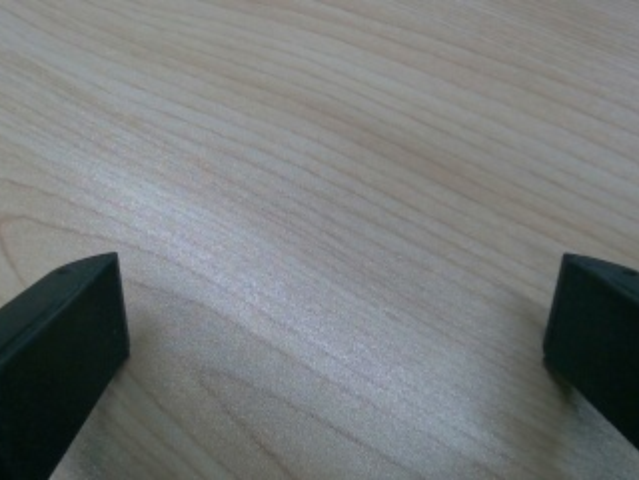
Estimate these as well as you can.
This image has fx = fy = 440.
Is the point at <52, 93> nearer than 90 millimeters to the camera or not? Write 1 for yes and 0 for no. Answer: 0
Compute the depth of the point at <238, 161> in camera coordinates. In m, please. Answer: About 0.12 meters.
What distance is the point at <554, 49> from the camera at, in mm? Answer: Somewhere near 143 millimeters.
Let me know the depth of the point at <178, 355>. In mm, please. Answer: Roughly 94 millimeters.
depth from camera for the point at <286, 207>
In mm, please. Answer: It's roughly 112 millimeters from the lens.
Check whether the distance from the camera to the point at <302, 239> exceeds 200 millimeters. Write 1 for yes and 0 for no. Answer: 0
